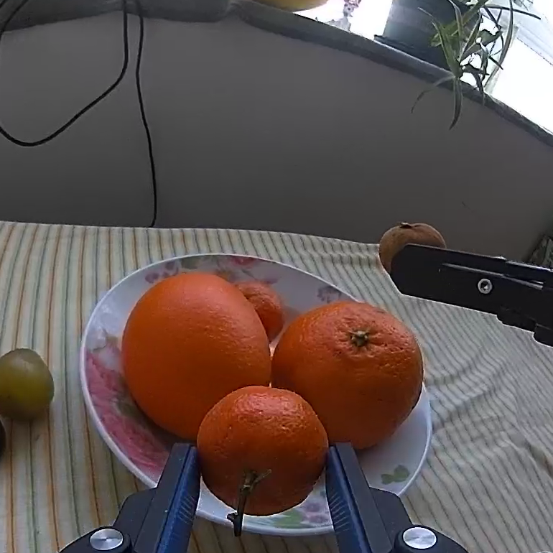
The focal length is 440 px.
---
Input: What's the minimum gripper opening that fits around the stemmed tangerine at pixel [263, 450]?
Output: roughly 0.035 m
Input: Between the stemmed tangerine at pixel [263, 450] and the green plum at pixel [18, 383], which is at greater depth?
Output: the green plum
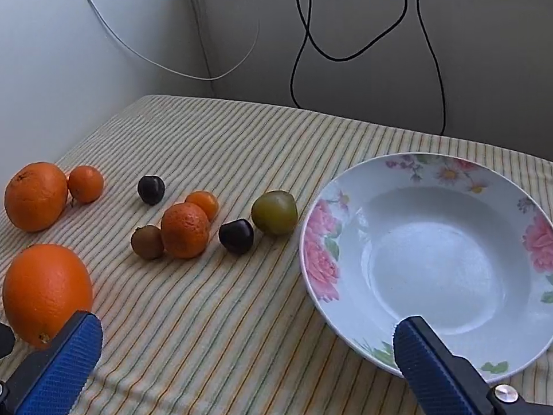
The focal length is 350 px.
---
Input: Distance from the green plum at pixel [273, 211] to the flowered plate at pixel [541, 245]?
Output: roughly 0.189 m
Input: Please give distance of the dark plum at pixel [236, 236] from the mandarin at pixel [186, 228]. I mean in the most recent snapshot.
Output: roughly 0.034 m
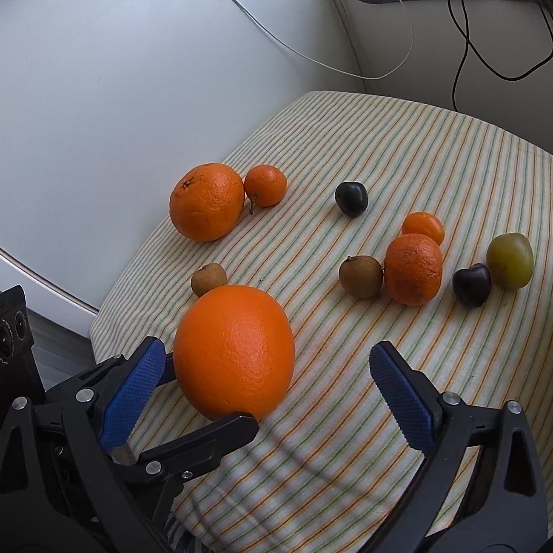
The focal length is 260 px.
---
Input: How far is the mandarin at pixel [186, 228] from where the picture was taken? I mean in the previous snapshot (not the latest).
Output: roughly 0.236 m
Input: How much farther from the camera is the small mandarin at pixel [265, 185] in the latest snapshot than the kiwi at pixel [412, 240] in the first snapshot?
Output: 0.048 m
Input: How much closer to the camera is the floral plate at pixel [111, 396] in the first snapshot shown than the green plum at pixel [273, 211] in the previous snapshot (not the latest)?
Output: 0.061 m
